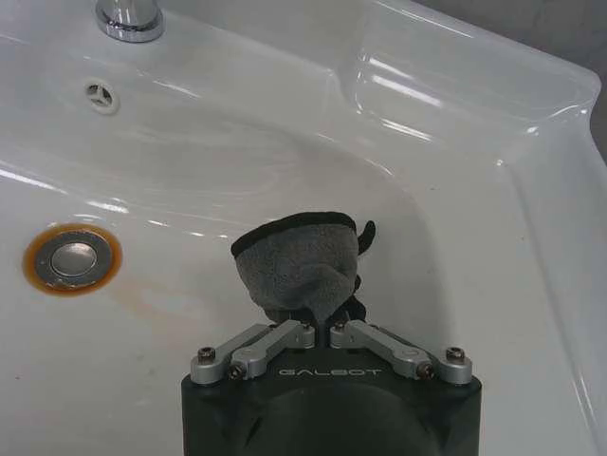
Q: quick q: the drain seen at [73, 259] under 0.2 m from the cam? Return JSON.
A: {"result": false}
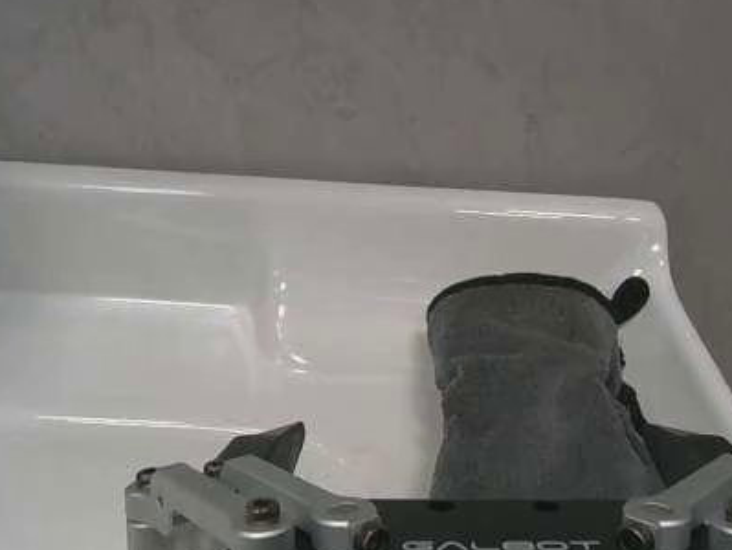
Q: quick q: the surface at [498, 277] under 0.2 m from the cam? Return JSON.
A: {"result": false}
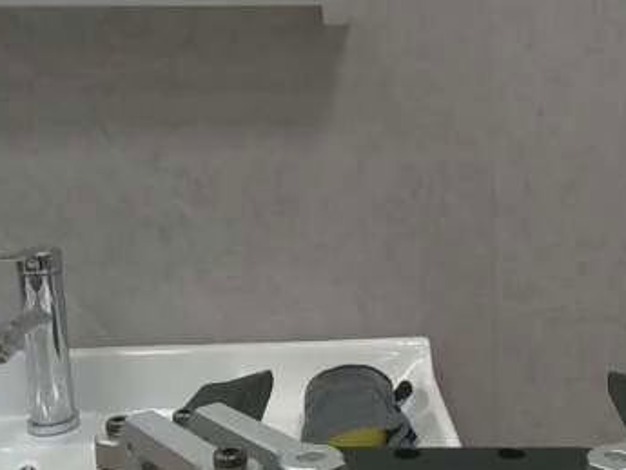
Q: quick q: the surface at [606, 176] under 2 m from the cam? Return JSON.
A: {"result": true}
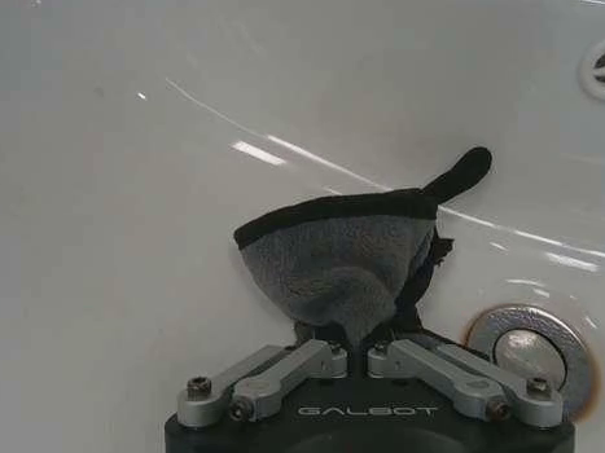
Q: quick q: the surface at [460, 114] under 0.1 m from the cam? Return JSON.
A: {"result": false}
